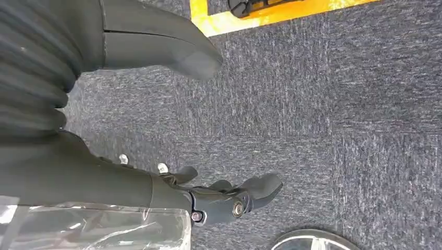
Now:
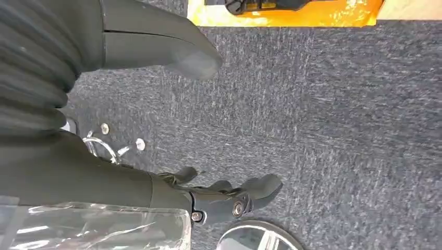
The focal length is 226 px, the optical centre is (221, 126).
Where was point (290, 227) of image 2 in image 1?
[343, 230]
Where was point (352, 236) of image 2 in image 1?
[420, 229]
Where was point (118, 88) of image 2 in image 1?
[131, 116]
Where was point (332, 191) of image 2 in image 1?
[385, 181]
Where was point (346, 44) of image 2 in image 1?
[366, 21]
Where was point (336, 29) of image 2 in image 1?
[352, 8]
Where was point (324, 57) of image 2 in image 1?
[345, 39]
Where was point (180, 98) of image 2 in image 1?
[198, 113]
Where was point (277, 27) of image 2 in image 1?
[287, 21]
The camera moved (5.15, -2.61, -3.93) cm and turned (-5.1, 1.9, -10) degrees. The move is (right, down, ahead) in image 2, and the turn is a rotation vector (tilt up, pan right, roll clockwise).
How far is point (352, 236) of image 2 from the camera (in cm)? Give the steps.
In image 1: (420, 229)
Lens distortion: small
Without the rotation = (420, 229) rotated by (5.1, -1.9, 10) degrees = (382, 233)
Parallax in x = 382 - 352 = 30 px
Pixels from centre = 382 - 221 = 161 px
Depth = (focal length × move right - pixels from centre × move ahead) / parallax = (226 × 5.15 - 161 × (-3.93)) / 30 = (1163.9 - (-632.73)) / 30 = 1796.63 / 30 = 59.9 cm
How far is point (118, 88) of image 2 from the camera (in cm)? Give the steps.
In image 1: (131, 116)
Lens distortion: small
Without the rotation = (131, 116) rotated by (5.1, -1.9, 10) degrees = (126, 79)
Parallax in y = 79 - 88 = -9 px, too small to triangulate
Depth ≈ 84.2 cm
